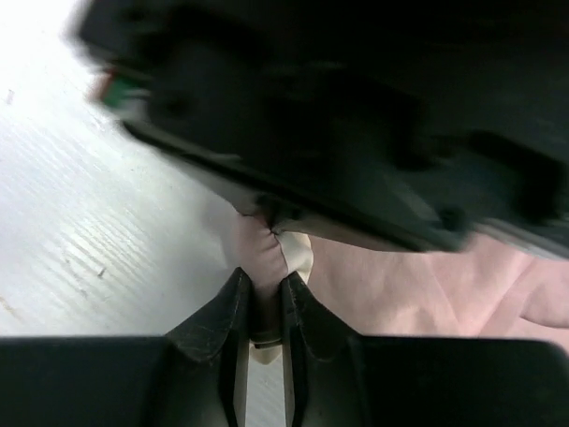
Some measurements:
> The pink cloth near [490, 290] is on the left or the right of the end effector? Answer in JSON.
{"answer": "right"}
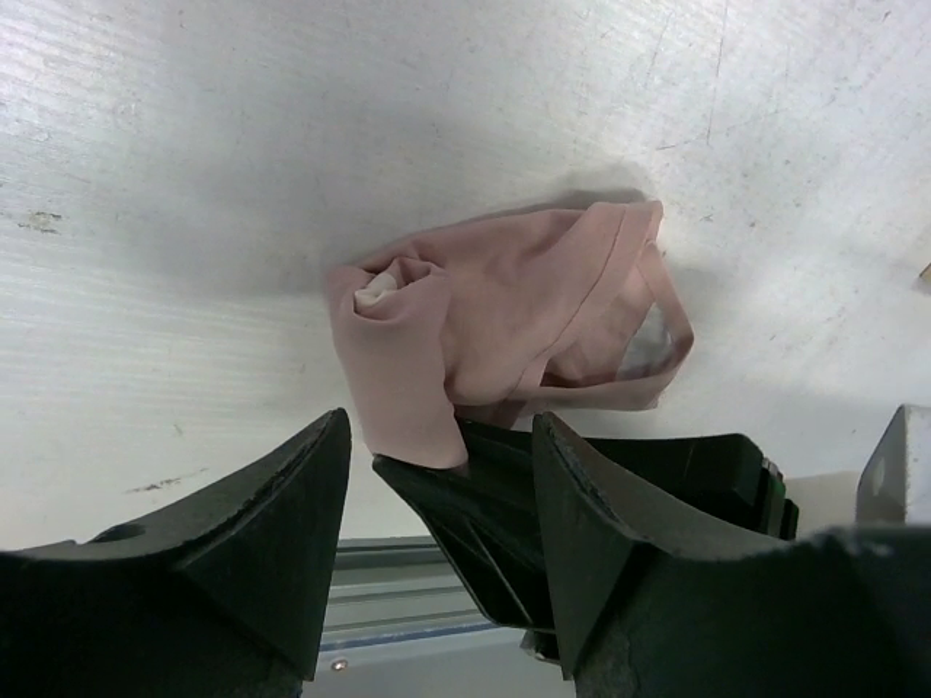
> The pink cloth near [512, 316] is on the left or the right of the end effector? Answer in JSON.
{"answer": "right"}
